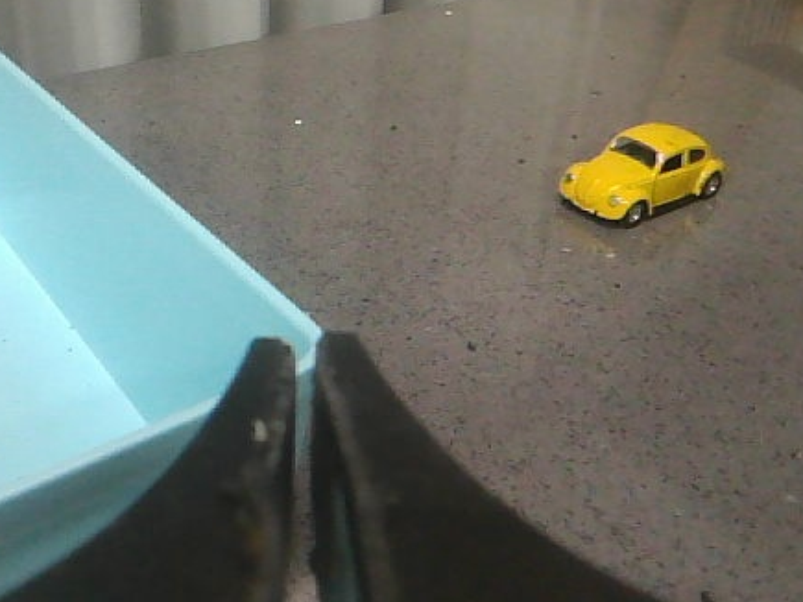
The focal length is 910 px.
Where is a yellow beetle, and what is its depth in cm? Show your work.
Location: (656, 163)
Opposite edges: (567, 201), (709, 148)
Size in pixels = sqrt((709 - 567)^2 + (201 - 148)^2) = 152 px
Physical size: about 8.9 cm
Distance from the camera = focal length * physical size / size in pixels = 910 * 8.9 / 152 = 53.3 cm
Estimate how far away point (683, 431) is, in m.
0.369
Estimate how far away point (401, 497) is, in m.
0.074
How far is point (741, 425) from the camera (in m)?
0.373
